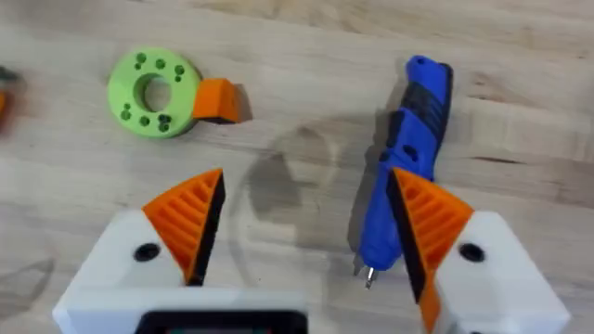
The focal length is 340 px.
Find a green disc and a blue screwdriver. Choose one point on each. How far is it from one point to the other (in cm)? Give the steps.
Green disc: at (147, 64), depth ≈ 32.2 cm
Blue screwdriver: at (419, 119), depth ≈ 30.6 cm
Offset across the image ≈ 25.9 cm
Depth offset = 32.2 − 30.6 = 1.6 cm
Distance = √(offset across the image² + depth offset²) = √(25.9² + 1.6²) = 25.9 cm
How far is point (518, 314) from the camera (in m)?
0.102
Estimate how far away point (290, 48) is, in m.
0.341
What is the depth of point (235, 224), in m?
0.351
